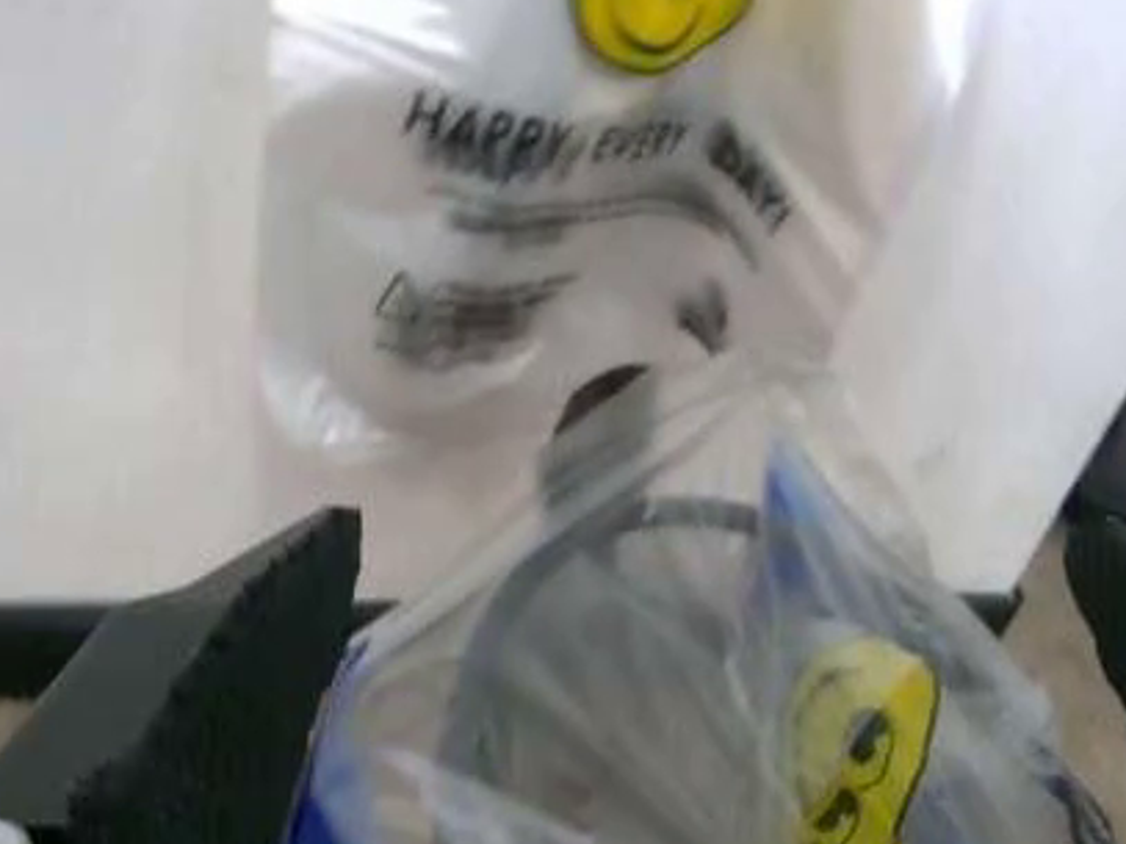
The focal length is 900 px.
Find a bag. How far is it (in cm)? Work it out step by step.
Location: (607, 114)
Edges: (266, 160), (919, 160)
Apparent size = 919 - 266 = 653 px
Actual size: about 26.4 cm
Depth = focal length * actual size / apparent size = 900 * 26.4 / 653 = 36.4 cm
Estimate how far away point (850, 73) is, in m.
0.383
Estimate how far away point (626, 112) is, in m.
0.395
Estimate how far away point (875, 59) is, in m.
0.373
